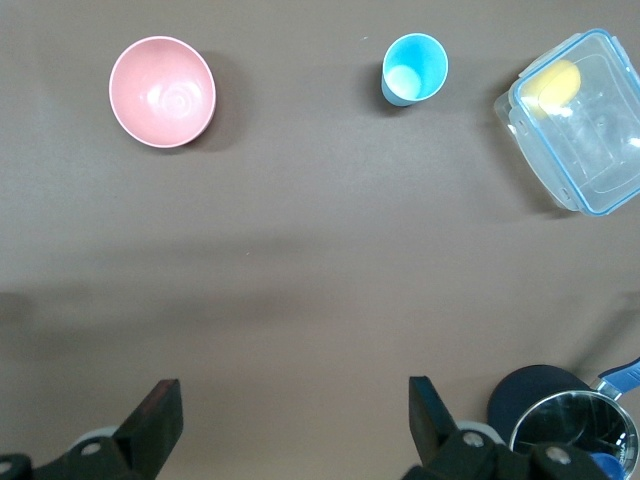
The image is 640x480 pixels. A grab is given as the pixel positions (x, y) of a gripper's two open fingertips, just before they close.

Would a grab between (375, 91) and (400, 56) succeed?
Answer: No

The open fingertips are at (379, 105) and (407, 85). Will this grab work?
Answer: Yes

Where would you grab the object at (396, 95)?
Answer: [[385, 103], [399, 87]]

